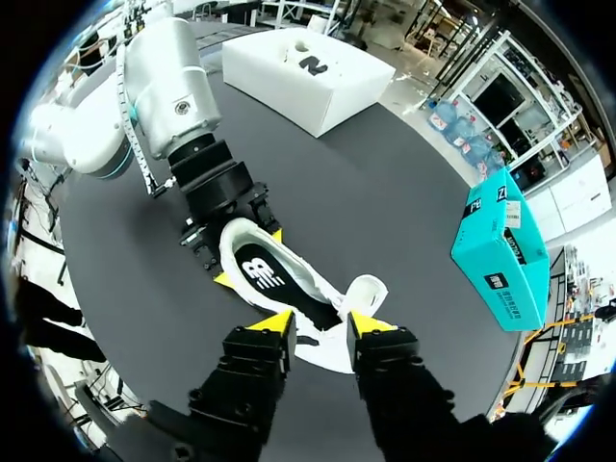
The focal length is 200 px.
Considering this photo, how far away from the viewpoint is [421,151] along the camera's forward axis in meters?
0.494

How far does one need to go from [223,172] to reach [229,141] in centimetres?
27.3

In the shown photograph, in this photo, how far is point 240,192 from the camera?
0.169m

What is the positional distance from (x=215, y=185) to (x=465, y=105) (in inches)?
109.19

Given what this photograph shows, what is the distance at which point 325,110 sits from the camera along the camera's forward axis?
331 millimetres

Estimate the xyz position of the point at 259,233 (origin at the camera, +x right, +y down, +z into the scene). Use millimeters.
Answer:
(-77, -4, 238)

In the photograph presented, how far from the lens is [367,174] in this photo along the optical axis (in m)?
0.413

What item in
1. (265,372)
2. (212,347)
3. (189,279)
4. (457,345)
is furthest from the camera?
(457,345)

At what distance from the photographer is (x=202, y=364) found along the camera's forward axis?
23.5 cm

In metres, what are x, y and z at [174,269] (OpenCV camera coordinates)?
(-0.246, 0.055, 0.269)

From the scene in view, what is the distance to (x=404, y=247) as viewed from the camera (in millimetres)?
383

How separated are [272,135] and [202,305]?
14.15 inches

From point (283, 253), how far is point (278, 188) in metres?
0.154

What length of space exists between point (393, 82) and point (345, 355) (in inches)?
123.10

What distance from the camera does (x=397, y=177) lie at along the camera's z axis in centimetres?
43.3

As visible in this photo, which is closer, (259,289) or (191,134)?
(191,134)

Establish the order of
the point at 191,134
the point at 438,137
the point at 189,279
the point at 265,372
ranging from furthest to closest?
the point at 438,137, the point at 189,279, the point at 191,134, the point at 265,372

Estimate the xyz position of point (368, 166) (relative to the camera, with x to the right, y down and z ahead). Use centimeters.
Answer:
(10.1, -15.7, 42.2)

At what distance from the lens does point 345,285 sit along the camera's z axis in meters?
0.332

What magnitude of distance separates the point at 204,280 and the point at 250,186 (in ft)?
0.633

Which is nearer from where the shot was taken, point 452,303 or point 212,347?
point 212,347

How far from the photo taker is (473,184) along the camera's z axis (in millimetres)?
1786
